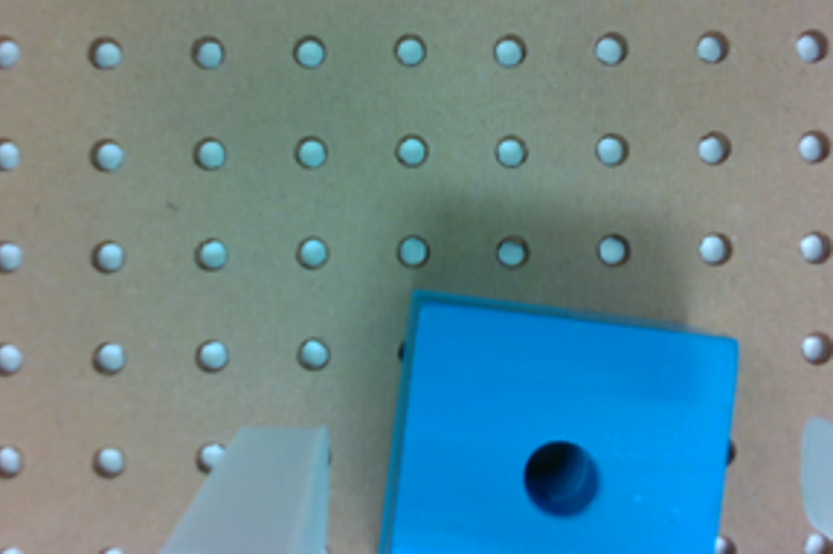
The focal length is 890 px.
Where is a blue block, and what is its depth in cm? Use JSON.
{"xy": [558, 430], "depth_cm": 19.4}
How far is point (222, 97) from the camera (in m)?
0.222
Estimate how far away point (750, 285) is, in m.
0.225
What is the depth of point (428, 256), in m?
0.224
